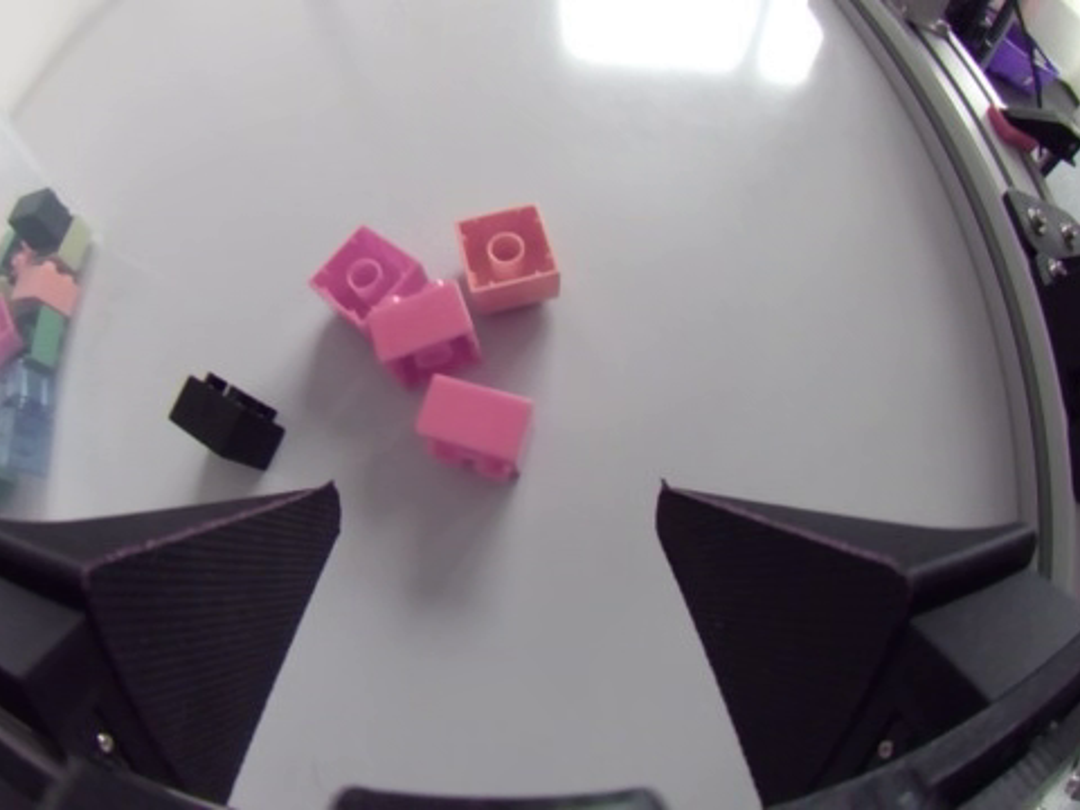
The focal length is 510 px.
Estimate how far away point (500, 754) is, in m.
0.141
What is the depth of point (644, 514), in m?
0.165
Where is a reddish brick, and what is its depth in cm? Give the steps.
Pixel: (473, 421)
Opposite edges: (419, 410), (527, 441)
Size in pixels = sqrt((527 - 419)^2 + (441 - 410)^2) = 112 px
True size ≈ 3.3 cm
Distance from the camera = focal length * true size / size in pixels = 510 * 3.3 / 112 = 15.0 cm
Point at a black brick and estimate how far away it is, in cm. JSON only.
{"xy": [226, 419], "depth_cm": 15.7}
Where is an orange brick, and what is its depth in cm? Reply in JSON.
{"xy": [507, 255], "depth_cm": 18.4}
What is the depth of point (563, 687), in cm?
14.8
